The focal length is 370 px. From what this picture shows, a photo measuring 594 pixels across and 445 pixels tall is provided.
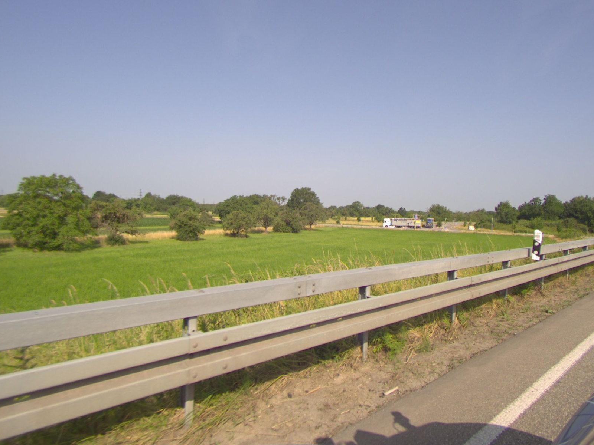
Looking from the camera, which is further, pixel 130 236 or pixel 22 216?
pixel 130 236

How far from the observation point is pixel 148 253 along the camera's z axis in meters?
43.4

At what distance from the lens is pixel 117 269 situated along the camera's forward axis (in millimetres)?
32306

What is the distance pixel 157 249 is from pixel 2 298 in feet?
90.4

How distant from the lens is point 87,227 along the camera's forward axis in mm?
49845

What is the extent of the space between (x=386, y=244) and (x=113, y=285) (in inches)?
2099

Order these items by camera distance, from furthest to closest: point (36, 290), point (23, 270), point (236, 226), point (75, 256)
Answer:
point (236, 226) > point (75, 256) > point (23, 270) > point (36, 290)

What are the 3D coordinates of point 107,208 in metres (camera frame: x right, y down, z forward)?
(-27.83, -2.04, 54.46)

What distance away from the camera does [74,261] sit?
1404 inches

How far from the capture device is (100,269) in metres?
32.0

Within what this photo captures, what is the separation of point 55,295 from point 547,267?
25395mm

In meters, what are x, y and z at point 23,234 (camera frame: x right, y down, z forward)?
(-32.14, 1.30, 43.69)

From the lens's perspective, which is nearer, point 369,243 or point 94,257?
point 94,257

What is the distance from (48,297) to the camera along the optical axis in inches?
880

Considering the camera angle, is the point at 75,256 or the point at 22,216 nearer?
the point at 75,256

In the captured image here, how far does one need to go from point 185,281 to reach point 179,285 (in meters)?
1.28

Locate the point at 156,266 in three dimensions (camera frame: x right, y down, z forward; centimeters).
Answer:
(-1314, 398, 3477)

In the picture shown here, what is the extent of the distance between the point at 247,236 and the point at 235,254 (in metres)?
31.2

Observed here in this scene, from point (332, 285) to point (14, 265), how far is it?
1079 inches

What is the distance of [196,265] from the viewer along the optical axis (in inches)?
1435

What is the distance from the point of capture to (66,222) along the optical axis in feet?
155

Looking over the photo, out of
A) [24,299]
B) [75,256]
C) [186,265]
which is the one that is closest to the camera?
[24,299]

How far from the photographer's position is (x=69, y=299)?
2208 centimetres
